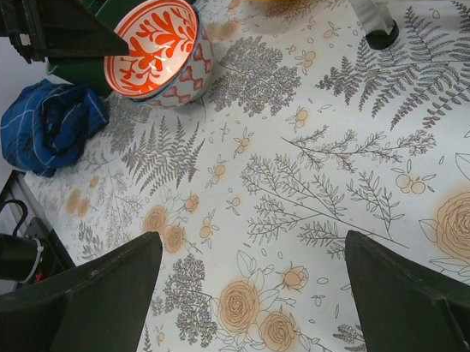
Prompt: fingers to the red-patterned bowl located at column 161, row 29 how far
Response: 12.5in

